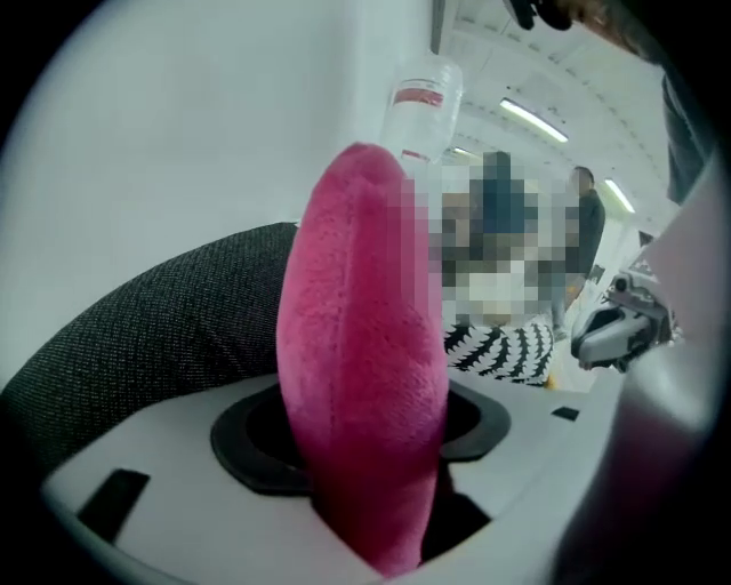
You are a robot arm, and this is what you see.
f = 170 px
### Tell me the distance from the camera to the point at (411, 155). Tell me briefly.
The depth of the point at (411, 155) is 51.4 centimeters.

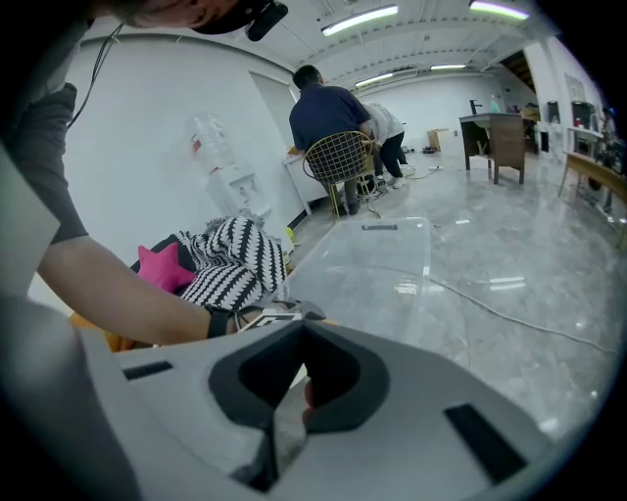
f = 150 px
### Tell me the distance from the camera to the point at (388, 195). Tell me briefly.
The depth of the point at (388, 195) is 157.1 centimeters.

